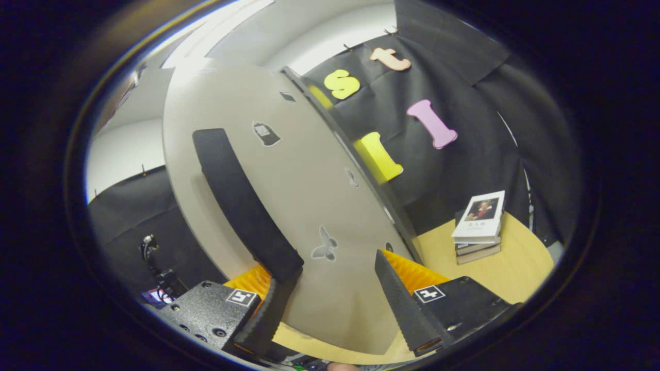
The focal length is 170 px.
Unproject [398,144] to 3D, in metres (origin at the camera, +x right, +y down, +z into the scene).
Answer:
(0.310, -0.237, 0.694)

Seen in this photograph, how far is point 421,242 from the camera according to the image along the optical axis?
0.505 meters

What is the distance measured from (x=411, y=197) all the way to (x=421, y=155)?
220 millimetres

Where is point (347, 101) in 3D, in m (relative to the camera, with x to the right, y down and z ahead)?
(0.089, -0.549, 0.779)

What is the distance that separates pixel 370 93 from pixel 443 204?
0.722m

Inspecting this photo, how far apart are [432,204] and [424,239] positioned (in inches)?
8.49

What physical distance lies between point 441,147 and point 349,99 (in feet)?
1.813

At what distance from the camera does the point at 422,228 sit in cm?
66.7

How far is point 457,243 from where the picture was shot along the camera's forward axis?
315 mm

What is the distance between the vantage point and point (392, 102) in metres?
0.670

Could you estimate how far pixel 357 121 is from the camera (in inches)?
30.78

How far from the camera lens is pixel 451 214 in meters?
0.590

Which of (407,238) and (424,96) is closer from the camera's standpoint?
(407,238)

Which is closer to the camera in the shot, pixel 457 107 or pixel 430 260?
pixel 430 260

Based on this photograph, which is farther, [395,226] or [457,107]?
[457,107]

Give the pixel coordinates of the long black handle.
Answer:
(243,205)

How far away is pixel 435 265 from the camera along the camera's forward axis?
1.139 ft

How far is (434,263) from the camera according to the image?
0.360 m
